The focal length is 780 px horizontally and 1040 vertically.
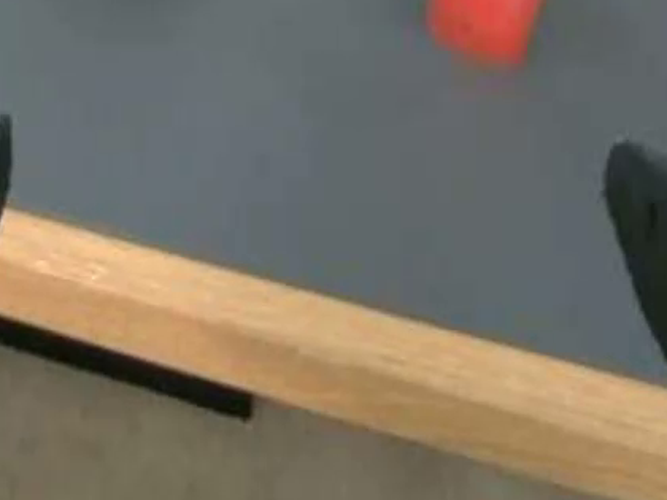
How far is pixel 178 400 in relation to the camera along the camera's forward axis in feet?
4.245

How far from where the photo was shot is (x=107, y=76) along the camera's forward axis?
333 mm

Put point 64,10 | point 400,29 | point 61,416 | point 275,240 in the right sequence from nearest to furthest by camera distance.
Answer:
point 275,240, point 64,10, point 400,29, point 61,416

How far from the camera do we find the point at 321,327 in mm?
266

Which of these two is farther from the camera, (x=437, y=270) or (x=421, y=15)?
(x=421, y=15)

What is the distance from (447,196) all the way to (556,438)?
94 mm

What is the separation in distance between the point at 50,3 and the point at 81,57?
4.2cm

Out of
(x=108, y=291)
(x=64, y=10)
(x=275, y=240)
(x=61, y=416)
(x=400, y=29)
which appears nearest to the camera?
(x=108, y=291)

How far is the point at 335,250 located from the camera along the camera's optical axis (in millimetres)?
294

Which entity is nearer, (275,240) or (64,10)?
(275,240)

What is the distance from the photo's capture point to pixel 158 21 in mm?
376

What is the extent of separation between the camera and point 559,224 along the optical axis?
0.340m

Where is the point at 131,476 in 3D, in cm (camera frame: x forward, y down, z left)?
(118.4, 25.8, 31.2)

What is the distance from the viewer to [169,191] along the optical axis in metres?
0.293

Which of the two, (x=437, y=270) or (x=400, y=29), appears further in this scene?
(x=400, y=29)

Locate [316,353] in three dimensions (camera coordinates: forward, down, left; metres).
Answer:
(0.261, 0.025, 0.007)

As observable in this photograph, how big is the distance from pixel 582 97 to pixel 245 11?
180 millimetres

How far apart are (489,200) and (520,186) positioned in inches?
0.82

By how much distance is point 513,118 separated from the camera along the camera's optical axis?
0.390 metres

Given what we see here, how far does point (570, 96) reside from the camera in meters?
0.419

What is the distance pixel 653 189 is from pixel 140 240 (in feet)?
0.625

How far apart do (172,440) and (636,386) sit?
1.042 meters

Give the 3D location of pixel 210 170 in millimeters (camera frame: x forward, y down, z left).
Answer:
(306, -24, 50)
